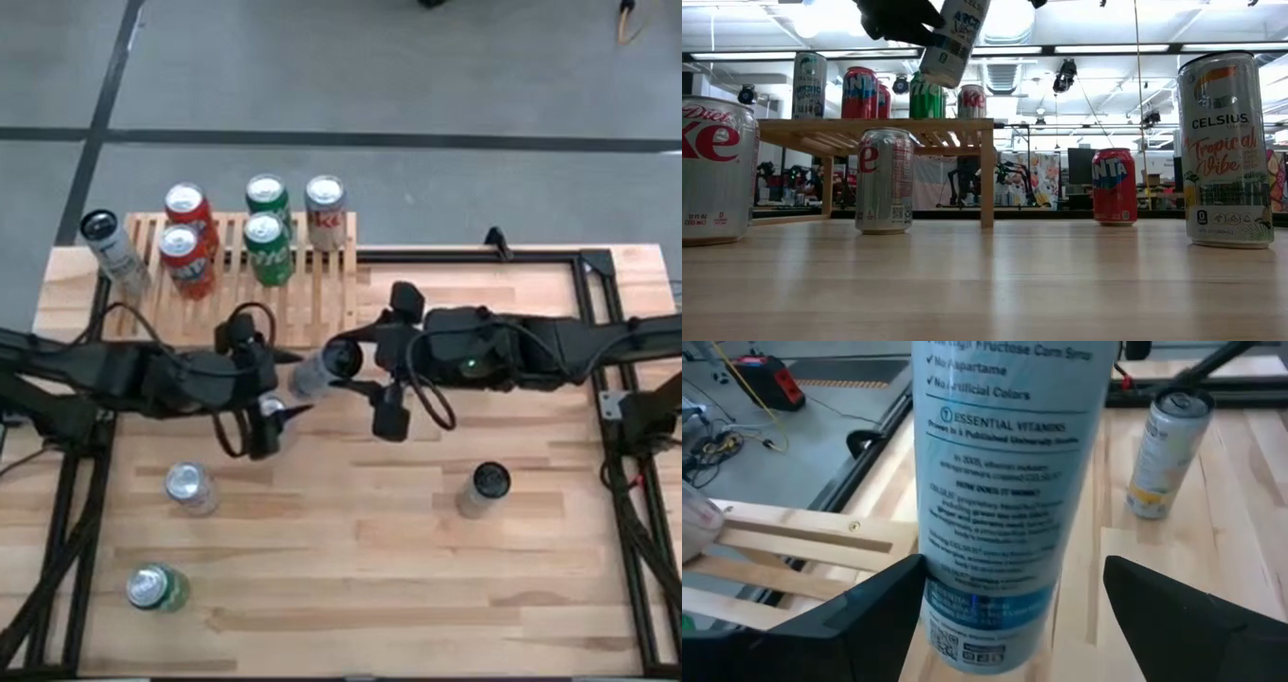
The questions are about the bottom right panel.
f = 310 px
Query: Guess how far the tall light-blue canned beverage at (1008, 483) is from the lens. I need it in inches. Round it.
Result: about 3 inches
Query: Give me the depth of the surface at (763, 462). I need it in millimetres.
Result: about 2166 millimetres
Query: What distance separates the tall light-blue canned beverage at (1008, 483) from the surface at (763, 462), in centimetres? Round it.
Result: about 266 centimetres
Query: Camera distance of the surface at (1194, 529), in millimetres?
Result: about 382 millimetres
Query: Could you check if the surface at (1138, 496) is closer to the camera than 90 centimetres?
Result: yes
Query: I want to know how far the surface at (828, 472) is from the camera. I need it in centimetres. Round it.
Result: about 198 centimetres
